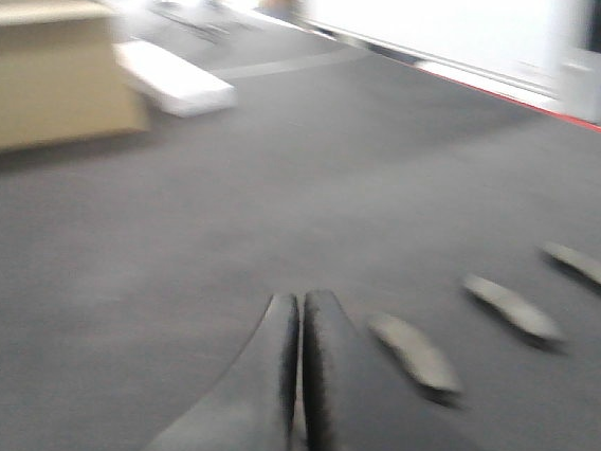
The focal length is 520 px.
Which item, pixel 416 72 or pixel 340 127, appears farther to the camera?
pixel 416 72

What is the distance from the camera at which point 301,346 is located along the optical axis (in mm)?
115

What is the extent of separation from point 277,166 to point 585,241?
46.8 cm

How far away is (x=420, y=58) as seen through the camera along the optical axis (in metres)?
1.43

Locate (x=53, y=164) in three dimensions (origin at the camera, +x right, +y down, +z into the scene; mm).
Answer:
(-438, -108, 929)

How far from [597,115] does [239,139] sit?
76.5 centimetres

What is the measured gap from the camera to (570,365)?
0.48 meters

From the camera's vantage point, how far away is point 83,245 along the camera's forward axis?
27.20 inches

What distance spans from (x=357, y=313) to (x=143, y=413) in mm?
226

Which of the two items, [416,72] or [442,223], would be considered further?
[416,72]

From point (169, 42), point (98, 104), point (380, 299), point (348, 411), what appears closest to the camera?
point (348, 411)

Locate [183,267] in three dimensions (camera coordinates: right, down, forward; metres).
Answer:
(-0.141, 0.051, 0.637)

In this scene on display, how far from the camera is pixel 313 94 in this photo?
122.7cm

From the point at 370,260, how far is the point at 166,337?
250mm

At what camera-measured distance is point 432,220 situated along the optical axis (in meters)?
0.71

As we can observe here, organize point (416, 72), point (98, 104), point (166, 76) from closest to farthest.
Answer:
point (98, 104), point (166, 76), point (416, 72)

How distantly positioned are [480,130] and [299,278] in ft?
1.86

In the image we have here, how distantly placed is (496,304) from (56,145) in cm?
84.8

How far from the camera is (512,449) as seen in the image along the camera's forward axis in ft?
1.37

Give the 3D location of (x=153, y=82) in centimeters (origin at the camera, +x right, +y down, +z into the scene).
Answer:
(-33.8, -33.1, 119.3)

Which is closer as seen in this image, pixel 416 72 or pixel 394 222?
pixel 394 222

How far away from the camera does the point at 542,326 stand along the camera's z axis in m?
0.51

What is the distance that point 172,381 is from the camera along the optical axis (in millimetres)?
487
